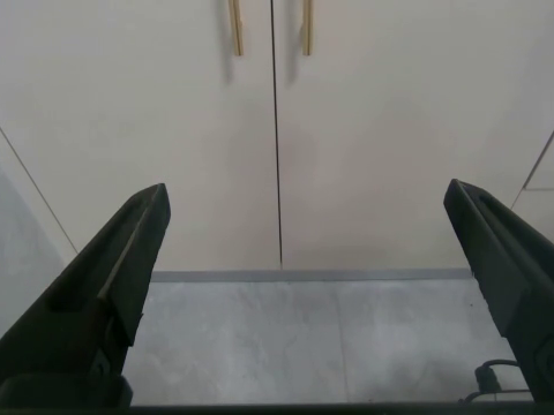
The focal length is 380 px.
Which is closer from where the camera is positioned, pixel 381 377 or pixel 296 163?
pixel 296 163

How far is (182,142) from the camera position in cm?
54.0

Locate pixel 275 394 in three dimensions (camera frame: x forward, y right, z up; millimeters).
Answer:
(681, -3, -341)

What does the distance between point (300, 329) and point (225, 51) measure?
551 mm

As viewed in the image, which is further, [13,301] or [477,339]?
[477,339]

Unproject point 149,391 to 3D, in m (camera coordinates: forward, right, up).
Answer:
(0.693, -0.235, -0.340)

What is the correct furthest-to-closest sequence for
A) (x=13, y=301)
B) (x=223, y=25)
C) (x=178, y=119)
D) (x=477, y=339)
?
(x=477, y=339) > (x=13, y=301) > (x=178, y=119) > (x=223, y=25)

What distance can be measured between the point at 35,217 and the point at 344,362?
612mm

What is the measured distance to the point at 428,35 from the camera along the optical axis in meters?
0.44

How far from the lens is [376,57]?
0.46 m

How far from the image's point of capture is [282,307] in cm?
80.8

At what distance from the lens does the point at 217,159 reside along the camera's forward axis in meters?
0.56

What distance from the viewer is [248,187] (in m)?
0.60

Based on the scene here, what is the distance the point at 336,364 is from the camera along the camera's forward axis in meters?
0.72

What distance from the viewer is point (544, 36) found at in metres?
0.45

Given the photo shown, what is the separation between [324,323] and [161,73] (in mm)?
565

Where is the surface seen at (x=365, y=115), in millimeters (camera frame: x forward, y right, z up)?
(514, 120, 124)

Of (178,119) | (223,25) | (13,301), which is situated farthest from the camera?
(13,301)

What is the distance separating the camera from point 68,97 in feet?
1.61

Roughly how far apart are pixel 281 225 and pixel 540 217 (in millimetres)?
459

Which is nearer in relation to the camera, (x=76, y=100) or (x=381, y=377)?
(x=76, y=100)

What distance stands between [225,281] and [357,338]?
0.31 metres

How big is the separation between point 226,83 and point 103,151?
0.21 meters
